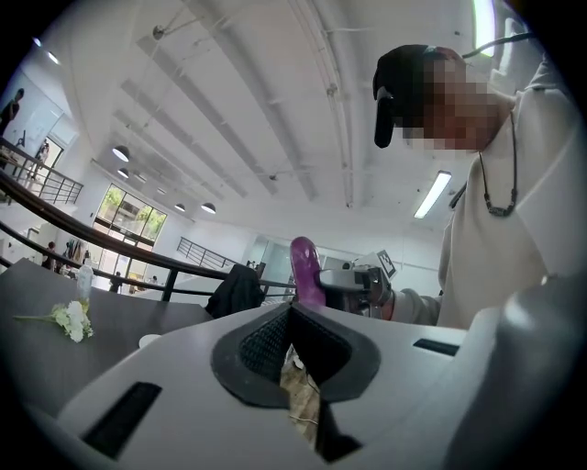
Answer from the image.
(1) Would you say the surface at x=407, y=234 is behind the surface at x=193, y=144, depth-wise, from the camera's view? Yes or no?
Solution: no
(2) Would you say the surface at x=359, y=248 is behind the surface at x=262, y=124, depth-wise, from the camera's view? Yes or no?
Solution: yes
(3) Would you say the surface at x=253, y=238 is behind the surface at x=412, y=248, depth-wise, from the camera's view? Yes or no?
Solution: yes
